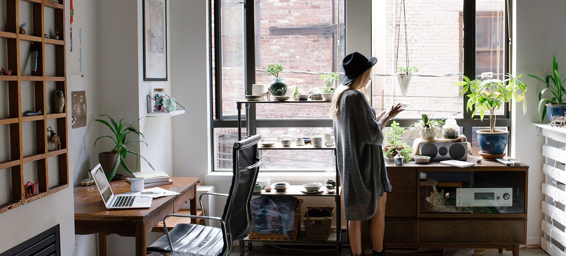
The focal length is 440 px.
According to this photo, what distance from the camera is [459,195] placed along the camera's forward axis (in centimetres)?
335

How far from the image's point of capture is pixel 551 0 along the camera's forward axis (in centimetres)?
357

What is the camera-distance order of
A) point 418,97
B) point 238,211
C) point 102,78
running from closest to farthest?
1. point 238,211
2. point 102,78
3. point 418,97

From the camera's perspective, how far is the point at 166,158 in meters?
3.76

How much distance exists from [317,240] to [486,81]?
184 cm

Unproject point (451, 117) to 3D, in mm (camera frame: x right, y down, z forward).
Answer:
(1410, -84, 3643)

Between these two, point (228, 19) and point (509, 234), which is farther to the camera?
point (228, 19)

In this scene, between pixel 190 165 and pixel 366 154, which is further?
pixel 190 165

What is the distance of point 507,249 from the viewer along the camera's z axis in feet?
11.0

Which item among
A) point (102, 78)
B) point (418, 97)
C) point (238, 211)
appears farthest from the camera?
point (418, 97)

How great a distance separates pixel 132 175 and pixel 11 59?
4.97 feet

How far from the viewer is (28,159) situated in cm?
169

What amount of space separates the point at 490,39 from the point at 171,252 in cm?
312

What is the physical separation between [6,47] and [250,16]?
2.48 m

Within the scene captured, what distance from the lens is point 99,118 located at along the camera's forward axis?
3.23 m

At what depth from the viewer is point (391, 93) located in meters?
3.84

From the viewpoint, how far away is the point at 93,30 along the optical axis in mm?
3129

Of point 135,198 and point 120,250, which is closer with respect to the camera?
point 135,198

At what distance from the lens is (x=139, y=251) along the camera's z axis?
230 cm

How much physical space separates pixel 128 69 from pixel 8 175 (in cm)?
168

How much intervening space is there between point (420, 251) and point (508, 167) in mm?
976

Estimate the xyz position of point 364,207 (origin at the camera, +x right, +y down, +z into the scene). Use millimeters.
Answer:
(569, 555, 3043)

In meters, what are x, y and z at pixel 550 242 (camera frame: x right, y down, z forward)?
(2.17, 0.92, 3.53)
